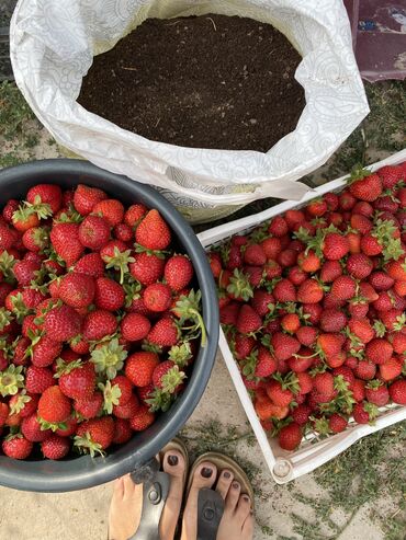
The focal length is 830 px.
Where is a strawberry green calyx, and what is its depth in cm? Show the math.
Position in the image: (191, 314)
Edges: (184, 295), (202, 346)
Apparent size = sqrt((202 - 184)^2 + (346 - 295)^2) = 54 px
True size: about 5.0 cm
Depth = focal length * true size / apparent size = 830 * 5.0 / 54 = 76.9 cm
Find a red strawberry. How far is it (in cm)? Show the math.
Position in the image: (67, 242)
Edges: (60, 223), (74, 263)
Apparent size = sqrt((74 - 60)^2 + (263 - 223)^2) = 42 px
True size: about 3.8 cm
Depth = focal length * true size / apparent size = 830 * 3.8 / 42 = 75.1 cm
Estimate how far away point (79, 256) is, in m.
0.766
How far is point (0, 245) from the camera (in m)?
0.780
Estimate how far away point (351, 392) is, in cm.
89.4
